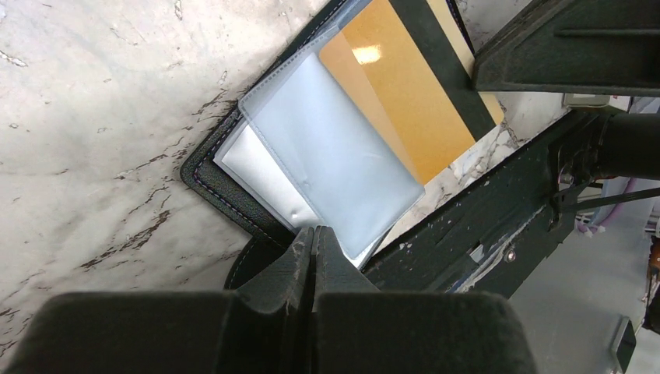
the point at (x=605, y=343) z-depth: 0.55 metres
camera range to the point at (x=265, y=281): 0.08 metres
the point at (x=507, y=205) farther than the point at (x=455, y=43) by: 0.12 metres
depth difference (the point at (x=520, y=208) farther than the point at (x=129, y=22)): 0.18 metres
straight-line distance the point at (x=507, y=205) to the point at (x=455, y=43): 0.17 metres
